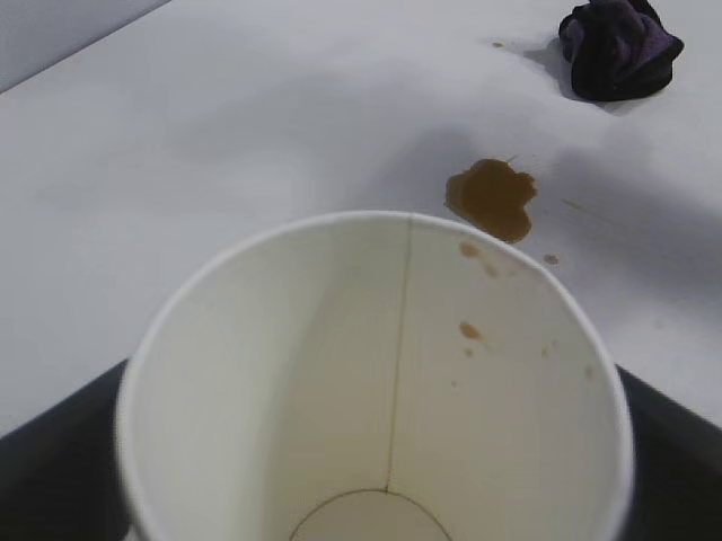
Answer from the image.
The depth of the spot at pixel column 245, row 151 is 12.3 inches.
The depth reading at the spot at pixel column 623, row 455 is 3.5 inches.
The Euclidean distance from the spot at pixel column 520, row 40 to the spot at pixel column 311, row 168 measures 7.5 inches.
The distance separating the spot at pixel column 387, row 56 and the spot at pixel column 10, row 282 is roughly 9.8 inches.
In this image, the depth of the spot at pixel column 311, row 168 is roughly 12.1 inches.
